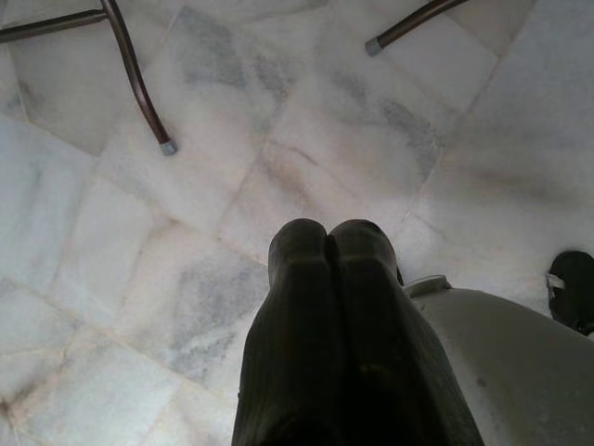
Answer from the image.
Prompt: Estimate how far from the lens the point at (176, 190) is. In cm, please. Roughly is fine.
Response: 65cm

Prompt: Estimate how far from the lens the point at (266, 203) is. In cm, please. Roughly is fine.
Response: 63cm

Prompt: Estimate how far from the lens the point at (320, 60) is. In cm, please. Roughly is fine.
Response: 63cm

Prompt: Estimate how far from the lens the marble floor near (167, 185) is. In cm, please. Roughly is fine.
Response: 65cm

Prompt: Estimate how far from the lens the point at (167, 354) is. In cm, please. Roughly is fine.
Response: 65cm

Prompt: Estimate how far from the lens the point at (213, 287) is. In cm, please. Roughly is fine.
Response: 64cm

